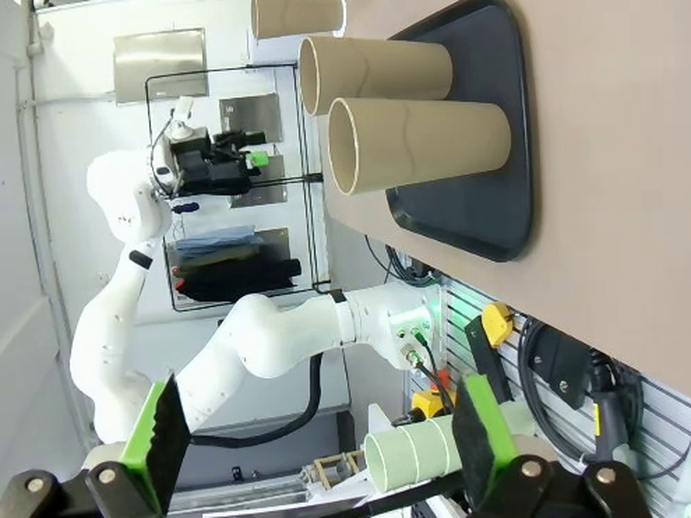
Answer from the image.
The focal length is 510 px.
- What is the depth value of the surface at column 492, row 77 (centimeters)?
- 46cm
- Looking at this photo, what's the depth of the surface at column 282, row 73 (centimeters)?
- 410cm
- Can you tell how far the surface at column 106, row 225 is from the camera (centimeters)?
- 395cm
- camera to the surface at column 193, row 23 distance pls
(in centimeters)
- 390cm
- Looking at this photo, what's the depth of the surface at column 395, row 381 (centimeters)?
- 345cm
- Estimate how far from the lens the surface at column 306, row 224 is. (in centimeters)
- 422cm
